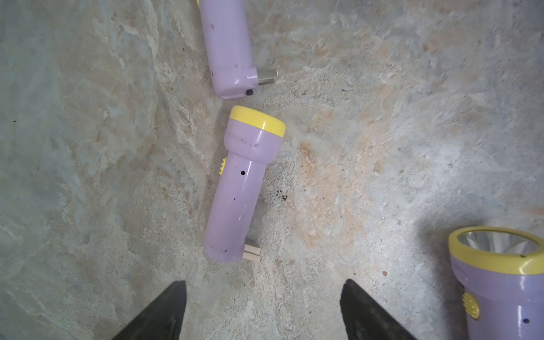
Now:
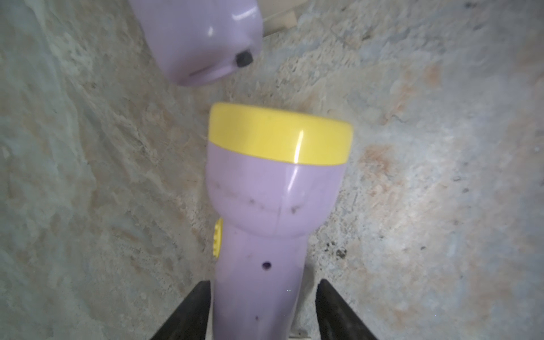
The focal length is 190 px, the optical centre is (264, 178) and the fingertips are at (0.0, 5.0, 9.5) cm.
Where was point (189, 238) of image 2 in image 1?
[203, 179]
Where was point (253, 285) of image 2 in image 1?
[235, 181]
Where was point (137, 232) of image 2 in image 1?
[172, 172]
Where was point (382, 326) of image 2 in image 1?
[302, 245]
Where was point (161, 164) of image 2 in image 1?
[197, 135]
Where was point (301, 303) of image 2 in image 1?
[259, 227]
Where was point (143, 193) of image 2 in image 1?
[183, 150]
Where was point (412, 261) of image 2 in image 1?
[318, 205]
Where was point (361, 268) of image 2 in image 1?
[293, 207]
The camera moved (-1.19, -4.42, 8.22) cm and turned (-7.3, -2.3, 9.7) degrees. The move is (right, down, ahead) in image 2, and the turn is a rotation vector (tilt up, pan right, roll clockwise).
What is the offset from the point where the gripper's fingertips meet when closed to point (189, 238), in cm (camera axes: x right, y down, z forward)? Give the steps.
In image 1: (203, 179)
Lens distortion: small
Without the rotation = (203, 179) rotated by (7.3, 2.3, -9.7) degrees = (210, 165)
Disparity in y = 165 - 238 = -73 px
Pixels from centre = 165 - 178 = -13 px
Depth = (focal length × move down - pixels from centre × move ahead) / disparity = (190 × (-4.42) - (-13) × 8.22) / (-73) = (-839.8 - (-106.86)) / (-73) = -732.94 / (-73) = 10.0 cm
Right of the camera ≈ -3.9 cm
Down from the camera ≈ 2.9 cm
From the fingertips = (right, down, depth) - fingertips = (-3.9, 2.9, 10.0) - (0.0, 5.0, 9.5) = (-3.9, -2.1, 0.5) cm
Would closing now pinch that exact spot? maybe
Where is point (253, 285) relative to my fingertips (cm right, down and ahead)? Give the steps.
In image 1: (235, 181)
Lens distortion: small
Without the rotation = (235, 181) rotated by (7.3, 2.3, -9.7) degrees = (241, 161)
Disparity in y = 161 - 285 = -124 px
Pixels from centre = 161 - 178 = -17 px
Depth = (focal length × move down - pixels from centre × move ahead) / disparity = (190 × (-4.42) - (-17) × 8.22) / (-124) = (-839.8 - (-139.74)) / (-124) = -700.06 / (-124) = 5.6 cm
Right of the camera ≈ -0.3 cm
Down from the camera ≈ 3.0 cm
From the fingertips = (right, down, depth) - fingertips = (-0.3, 3.0, 5.6) - (0.0, 5.0, 9.5) = (-0.3, -2.0, -3.9) cm
Would closing now pinch that exact spot? no
